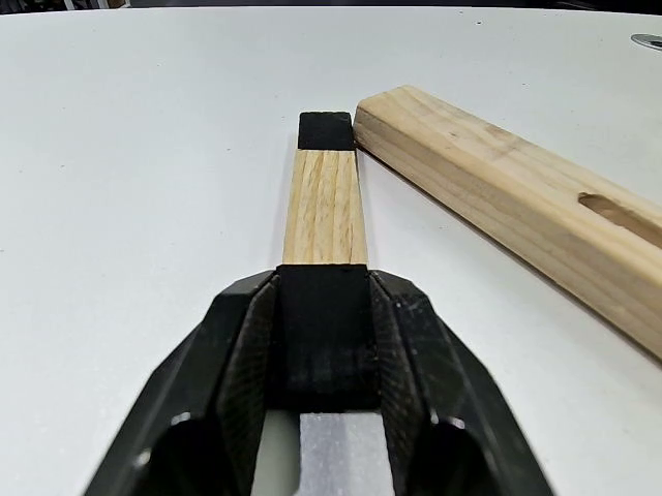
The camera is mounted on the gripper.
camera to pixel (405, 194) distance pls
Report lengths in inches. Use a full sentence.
The distance from the camera to pixel (405, 194) is 5.2 in.
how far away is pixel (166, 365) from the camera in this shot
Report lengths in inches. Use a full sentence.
From the viewpoint of this photo, pixel (166, 365) is 2.5 in away.
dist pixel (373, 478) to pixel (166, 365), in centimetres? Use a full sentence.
The direct distance between pixel (373, 478) and pixel (166, 365) works out to 5.1 cm.
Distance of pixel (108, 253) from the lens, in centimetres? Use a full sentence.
Measured from the camera, pixel (108, 253) is 11.2 cm away.
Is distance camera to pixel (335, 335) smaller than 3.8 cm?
No.
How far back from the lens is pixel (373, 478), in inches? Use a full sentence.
From the lens, pixel (373, 478) is about 2.8 in away.
